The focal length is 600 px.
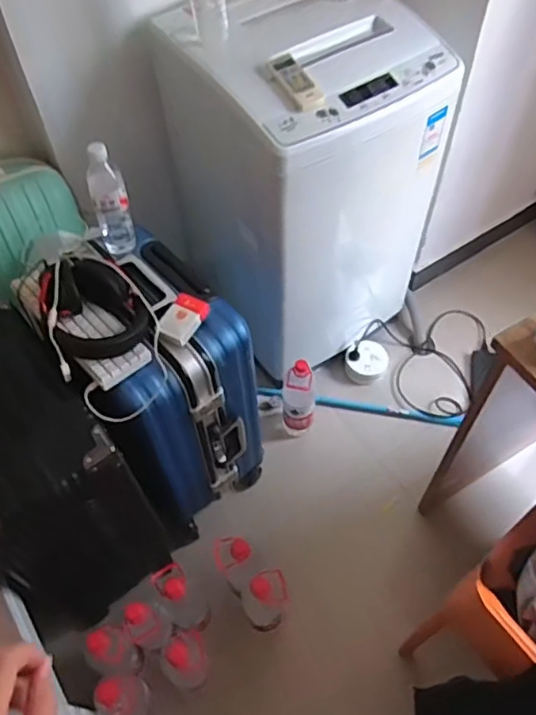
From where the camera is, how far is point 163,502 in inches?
57.40

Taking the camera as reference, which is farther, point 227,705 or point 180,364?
point 227,705

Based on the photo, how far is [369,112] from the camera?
1.174 m

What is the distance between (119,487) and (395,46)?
1.043m

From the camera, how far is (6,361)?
105.4 centimetres

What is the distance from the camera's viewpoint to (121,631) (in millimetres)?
1164

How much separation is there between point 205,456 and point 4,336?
0.484 m

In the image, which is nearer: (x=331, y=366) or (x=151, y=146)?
(x=151, y=146)

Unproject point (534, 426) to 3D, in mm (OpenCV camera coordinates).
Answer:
(716, 185, 1603)

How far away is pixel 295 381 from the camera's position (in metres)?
1.524

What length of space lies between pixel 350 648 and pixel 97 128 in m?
1.429

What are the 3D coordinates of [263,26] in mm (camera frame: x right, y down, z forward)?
(-10, -699, 1281)

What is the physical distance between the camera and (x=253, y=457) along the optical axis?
152.8cm

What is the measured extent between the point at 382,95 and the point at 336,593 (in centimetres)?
120.6

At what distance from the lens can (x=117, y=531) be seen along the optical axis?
1158 millimetres

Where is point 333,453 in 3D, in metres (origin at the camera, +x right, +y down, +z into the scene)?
(0.190, 0.277, 1.726)

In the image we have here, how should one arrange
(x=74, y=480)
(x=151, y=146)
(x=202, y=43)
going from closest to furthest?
(x=74, y=480), (x=202, y=43), (x=151, y=146)

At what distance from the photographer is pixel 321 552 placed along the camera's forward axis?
162.2cm

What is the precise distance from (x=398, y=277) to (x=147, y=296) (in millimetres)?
1032

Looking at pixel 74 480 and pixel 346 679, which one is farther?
pixel 346 679

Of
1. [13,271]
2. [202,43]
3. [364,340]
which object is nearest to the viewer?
[202,43]

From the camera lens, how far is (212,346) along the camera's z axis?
110.9 cm

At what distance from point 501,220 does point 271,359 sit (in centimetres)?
98.5
